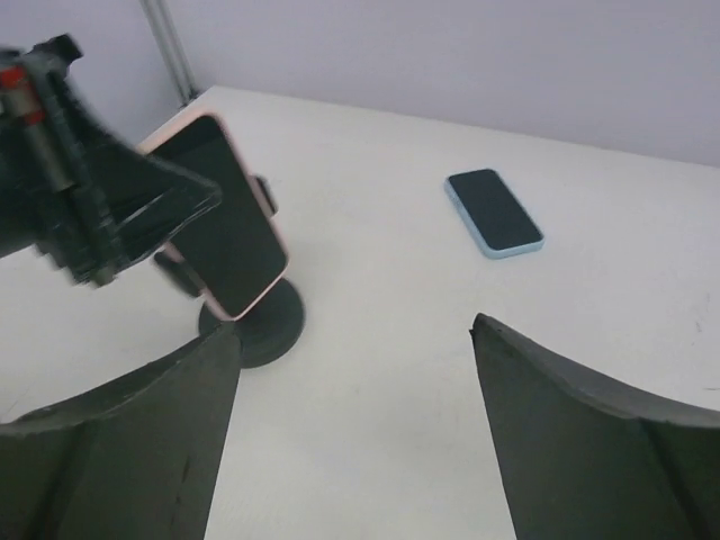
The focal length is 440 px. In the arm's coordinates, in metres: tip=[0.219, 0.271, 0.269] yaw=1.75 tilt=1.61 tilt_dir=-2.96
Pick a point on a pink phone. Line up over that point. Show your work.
Pink phone: at (225, 219)
Going straight down, the gripper lands at: (386, 515)
Error right in the picture ≈ -0.095 m
Error up in the picture ≈ 0.135 m
Picture right, in the arm's axes = (cos(yaw), sin(yaw)) = (cos(1.75), sin(1.75)) = (-0.178, 0.984)
Picture up, in the arm's axes = (-sin(yaw), cos(yaw)) = (-0.984, -0.178)
Move = error right * picture right + error up * picture up = -0.095 * (-0.178, 0.984) + 0.135 * (-0.984, -0.178) = (-0.116, -0.118) m
Goal = tip + move = (0.219, 0.271) + (-0.116, -0.118) = (0.103, 0.153) m
Distance to move = sqrt((-0.116)^2 + (-0.118)^2) = 0.165 m
Lined up to begin with (within 0.02 m)? 0.165 >= 0.02, so no
